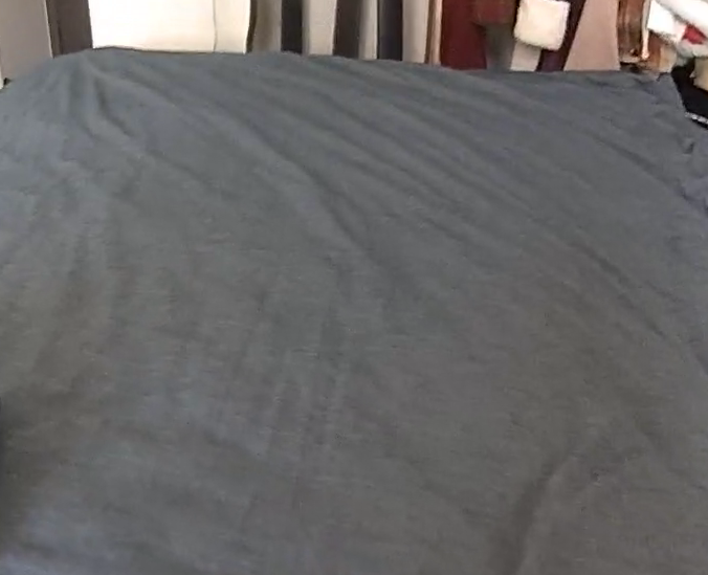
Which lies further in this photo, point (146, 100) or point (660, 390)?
point (146, 100)

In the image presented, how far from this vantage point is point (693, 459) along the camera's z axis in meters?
0.46

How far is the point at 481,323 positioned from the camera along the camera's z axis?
0.58 m

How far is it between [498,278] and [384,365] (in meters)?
0.20

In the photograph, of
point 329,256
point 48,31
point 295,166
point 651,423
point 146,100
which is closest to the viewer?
point 651,423

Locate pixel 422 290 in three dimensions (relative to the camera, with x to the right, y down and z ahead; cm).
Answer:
(6.5, 0.2, 61.0)

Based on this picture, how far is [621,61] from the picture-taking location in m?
1.40

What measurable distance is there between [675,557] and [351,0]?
166.0cm

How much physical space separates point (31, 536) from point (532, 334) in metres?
0.44

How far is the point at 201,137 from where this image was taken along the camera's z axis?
3.041 ft

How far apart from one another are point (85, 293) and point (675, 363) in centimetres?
56.1

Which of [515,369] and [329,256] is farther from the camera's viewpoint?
[329,256]

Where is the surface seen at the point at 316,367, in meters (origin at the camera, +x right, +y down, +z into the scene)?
(-0.029, 0.061, 0.497)

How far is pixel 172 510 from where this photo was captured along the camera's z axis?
1.196 feet

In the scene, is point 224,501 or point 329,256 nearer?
point 224,501

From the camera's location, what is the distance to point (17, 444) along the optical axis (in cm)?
39.2

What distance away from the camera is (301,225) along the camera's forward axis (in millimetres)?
698

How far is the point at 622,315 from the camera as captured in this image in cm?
62.8

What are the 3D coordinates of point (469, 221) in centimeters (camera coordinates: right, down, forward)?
(13.7, -8.0, 75.4)

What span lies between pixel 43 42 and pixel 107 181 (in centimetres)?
318.2

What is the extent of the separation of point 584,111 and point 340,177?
674 millimetres

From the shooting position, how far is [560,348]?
0.56 metres

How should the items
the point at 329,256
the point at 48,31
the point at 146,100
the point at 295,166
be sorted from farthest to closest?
the point at 48,31
the point at 146,100
the point at 295,166
the point at 329,256
